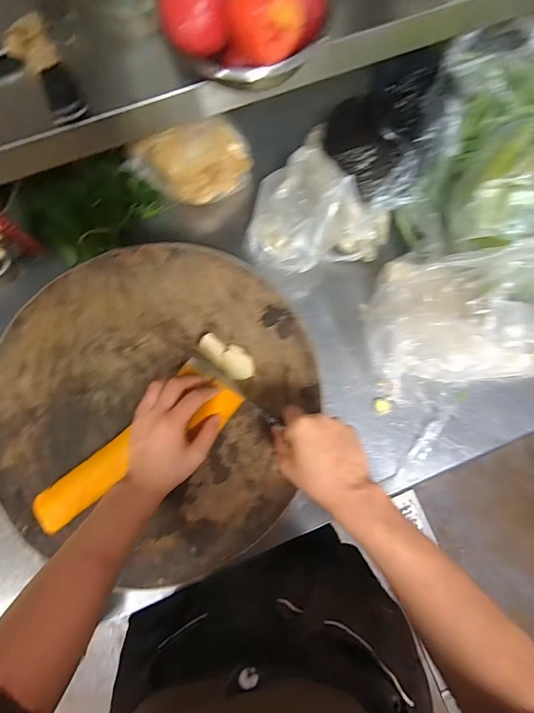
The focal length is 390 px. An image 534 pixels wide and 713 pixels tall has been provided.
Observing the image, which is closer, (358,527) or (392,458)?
(358,527)

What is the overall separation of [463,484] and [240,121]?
4.041ft

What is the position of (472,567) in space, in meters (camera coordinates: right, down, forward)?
(0.643, 0.659, 1.206)

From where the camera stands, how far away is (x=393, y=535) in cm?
34.2

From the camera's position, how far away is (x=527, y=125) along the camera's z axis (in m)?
0.540

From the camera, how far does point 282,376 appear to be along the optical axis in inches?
21.36

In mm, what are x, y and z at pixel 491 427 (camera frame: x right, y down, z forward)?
(353, 111, 607)

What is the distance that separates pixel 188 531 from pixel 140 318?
297mm

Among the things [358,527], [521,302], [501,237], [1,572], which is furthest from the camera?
[1,572]

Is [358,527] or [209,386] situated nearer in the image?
[358,527]

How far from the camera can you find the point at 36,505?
18.56 inches

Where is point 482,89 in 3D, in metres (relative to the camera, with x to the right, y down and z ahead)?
(0.324, -0.401, 0.580)

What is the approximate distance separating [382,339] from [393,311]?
67mm

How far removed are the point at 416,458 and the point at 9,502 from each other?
571 millimetres

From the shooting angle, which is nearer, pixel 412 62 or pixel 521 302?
pixel 521 302

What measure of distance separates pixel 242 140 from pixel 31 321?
1.452 ft

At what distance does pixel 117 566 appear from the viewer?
14.86 inches

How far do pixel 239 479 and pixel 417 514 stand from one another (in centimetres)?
95.3

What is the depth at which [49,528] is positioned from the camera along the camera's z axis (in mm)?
467

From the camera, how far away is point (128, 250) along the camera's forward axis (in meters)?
0.581

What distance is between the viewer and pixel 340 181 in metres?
0.565

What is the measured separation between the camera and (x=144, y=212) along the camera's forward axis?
673 millimetres

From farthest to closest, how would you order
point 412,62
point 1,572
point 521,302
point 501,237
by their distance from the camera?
point 412,62, point 1,572, point 501,237, point 521,302
